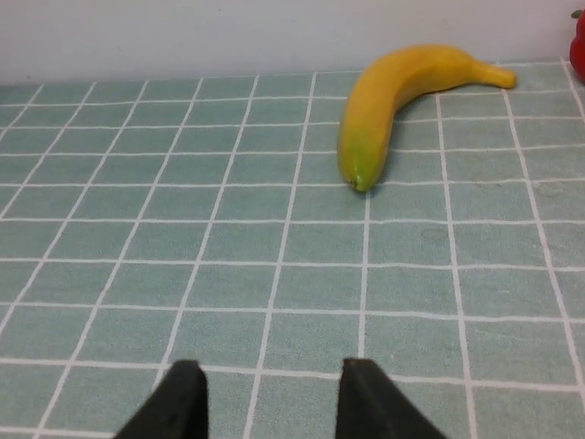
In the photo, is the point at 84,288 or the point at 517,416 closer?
the point at 517,416

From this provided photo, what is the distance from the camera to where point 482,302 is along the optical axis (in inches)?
13.36

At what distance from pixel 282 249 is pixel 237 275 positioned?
0.03m

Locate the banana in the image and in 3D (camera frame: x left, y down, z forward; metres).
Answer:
(385, 112), at (-0.059, -0.068, 0.442)

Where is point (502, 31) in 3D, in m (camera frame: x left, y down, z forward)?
(-0.156, -0.140, 0.527)

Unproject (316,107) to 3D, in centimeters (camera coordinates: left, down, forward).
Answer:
(-1.7, -8.3, 51.0)

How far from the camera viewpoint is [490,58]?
0.54m

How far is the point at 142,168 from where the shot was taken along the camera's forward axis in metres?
0.46

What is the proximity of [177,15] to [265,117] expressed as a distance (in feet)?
0.37

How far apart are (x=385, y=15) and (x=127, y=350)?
12.91 inches

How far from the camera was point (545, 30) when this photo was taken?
1.722ft

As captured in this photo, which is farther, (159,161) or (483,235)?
(159,161)

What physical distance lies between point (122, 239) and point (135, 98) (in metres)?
0.18

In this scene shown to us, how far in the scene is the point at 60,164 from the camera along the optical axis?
1.553 feet

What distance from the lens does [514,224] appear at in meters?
0.39

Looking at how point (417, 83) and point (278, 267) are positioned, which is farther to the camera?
point (417, 83)

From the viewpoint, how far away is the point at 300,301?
0.35 metres

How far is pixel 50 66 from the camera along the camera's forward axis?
1.867 ft
